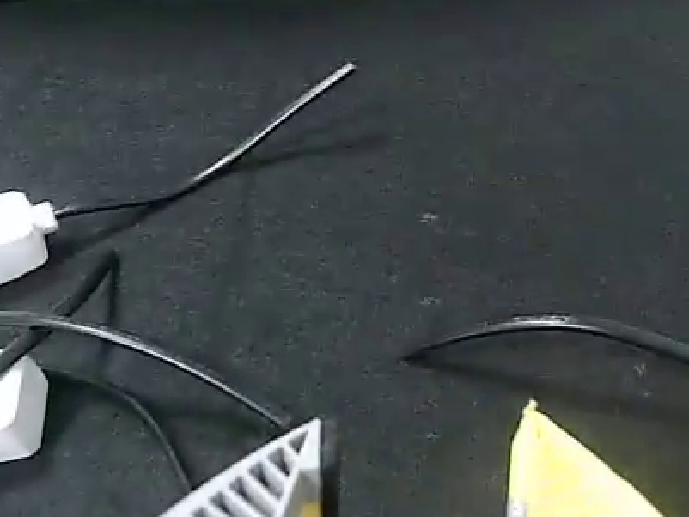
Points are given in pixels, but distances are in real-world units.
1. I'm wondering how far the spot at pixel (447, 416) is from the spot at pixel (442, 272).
It's about 2.2 inches.
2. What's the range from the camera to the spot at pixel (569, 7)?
I'd say 14.1 inches.
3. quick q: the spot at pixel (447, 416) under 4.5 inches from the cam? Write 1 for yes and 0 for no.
0
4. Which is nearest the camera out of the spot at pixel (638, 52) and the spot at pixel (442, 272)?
That's the spot at pixel (442, 272).
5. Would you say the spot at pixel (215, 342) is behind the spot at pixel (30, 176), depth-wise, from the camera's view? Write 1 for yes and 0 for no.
0
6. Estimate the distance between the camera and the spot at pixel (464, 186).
About 11.3 inches.
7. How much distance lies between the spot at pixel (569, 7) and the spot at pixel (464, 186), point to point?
About 5.0 inches, straight-line.
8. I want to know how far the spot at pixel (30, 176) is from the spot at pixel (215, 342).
Looks like 5.0 inches.
